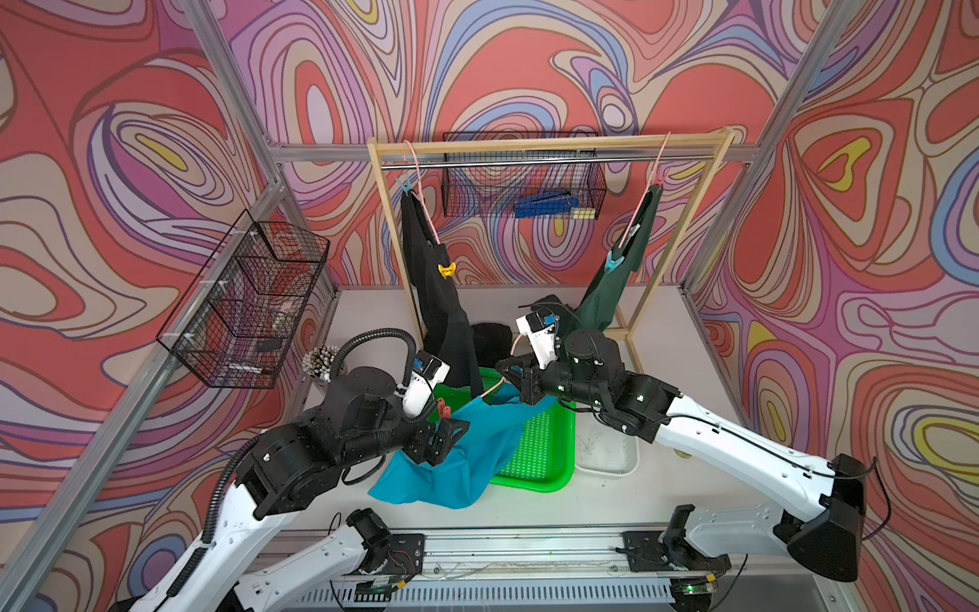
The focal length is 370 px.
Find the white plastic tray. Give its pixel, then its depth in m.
(601, 448), 0.893 m
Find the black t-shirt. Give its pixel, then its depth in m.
(452, 349), 0.681 m
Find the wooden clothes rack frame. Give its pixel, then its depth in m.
(377, 147), 0.606 m
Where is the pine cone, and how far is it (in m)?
(310, 361), 0.824 m
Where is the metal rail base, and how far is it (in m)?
(492, 570), 0.743 m
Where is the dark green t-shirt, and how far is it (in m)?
(594, 310), 0.672 m
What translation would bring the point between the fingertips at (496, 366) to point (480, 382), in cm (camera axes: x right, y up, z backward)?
-3.2, -3.9, -6.6
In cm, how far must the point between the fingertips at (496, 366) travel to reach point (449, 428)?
19.2
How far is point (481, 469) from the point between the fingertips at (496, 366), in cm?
23.7
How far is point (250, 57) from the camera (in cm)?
76.9
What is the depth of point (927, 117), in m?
0.573
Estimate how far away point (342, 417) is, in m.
0.406
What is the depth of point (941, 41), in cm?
55.5
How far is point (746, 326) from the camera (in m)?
0.991
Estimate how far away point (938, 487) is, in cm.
56.2
